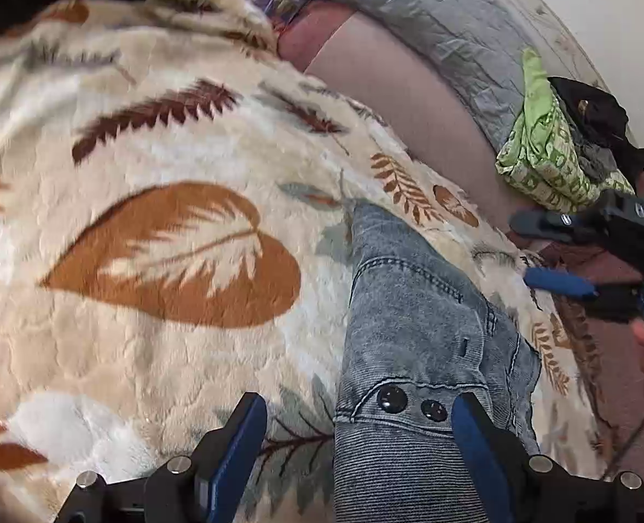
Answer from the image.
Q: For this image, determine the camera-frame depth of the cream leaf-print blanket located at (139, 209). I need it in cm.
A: Somewhere near 17.6 centimetres.
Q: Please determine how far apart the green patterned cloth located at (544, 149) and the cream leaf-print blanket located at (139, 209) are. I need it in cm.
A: About 70.8 centimetres apart.
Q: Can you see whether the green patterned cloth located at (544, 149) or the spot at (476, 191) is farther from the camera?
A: The spot at (476, 191) is further.
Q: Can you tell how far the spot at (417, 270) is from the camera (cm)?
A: Looks like 21.4 centimetres.
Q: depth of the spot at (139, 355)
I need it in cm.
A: It's 12.7 centimetres away.
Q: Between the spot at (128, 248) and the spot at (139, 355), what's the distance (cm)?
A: Around 6.0 centimetres, point to point.
